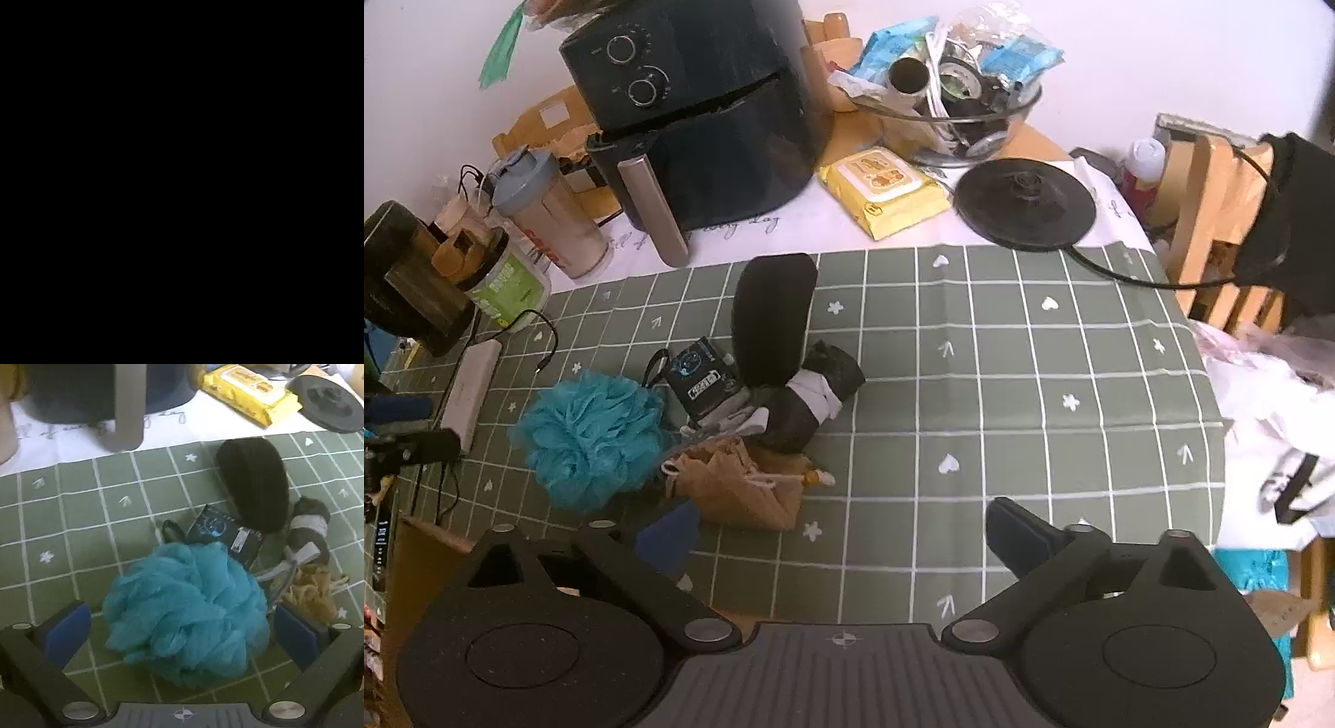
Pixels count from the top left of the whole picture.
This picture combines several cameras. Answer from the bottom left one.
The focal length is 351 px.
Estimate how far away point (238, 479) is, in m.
0.385
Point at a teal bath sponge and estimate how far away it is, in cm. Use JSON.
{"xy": [187, 613], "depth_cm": 23.3}
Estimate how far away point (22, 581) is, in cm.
32.1
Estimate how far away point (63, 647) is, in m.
0.111
